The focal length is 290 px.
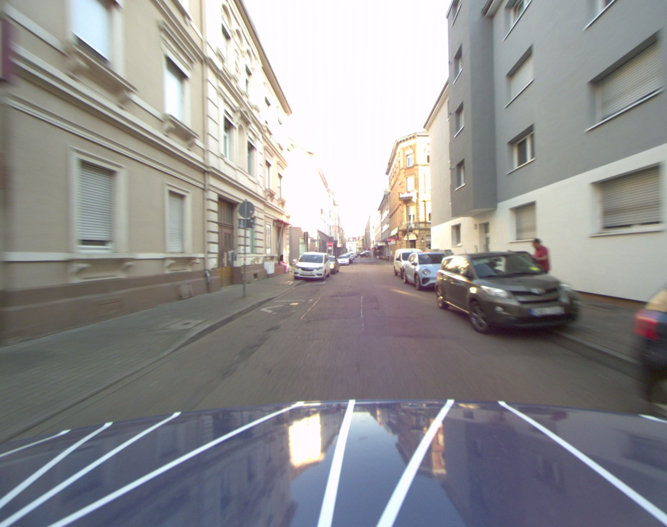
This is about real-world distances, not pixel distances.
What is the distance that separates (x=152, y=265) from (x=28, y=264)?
3123 mm

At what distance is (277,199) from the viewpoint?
21.0 m

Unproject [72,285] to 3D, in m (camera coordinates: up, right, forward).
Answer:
(-0.43, -5.23, 6.31)

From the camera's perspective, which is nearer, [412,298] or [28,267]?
[28,267]

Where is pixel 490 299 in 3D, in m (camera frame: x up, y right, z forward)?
(-0.65, 2.86, 5.06)

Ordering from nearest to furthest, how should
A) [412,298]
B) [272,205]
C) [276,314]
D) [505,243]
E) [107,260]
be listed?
[107,260], [276,314], [412,298], [505,243], [272,205]

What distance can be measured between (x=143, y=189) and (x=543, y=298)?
9713mm

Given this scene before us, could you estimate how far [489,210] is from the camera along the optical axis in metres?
11.9

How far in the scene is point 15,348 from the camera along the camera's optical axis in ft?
17.0

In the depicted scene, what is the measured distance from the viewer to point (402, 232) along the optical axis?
3741 cm

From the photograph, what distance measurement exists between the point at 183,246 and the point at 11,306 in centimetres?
514

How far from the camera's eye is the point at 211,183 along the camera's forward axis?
1154 cm

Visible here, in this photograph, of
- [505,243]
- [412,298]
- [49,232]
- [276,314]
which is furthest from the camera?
[505,243]

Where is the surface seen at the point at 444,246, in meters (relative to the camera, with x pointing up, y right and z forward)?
(1.21, 7.87, 19.86)

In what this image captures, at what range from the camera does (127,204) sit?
25.2ft

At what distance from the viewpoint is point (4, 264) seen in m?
5.15

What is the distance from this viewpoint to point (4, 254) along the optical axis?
519 centimetres

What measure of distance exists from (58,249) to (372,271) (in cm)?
2079

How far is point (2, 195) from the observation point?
5128mm

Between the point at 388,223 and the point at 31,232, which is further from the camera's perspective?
the point at 388,223

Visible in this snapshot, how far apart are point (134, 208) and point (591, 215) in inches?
465

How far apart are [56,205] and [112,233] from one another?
1.44 m

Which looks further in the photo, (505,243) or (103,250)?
(505,243)
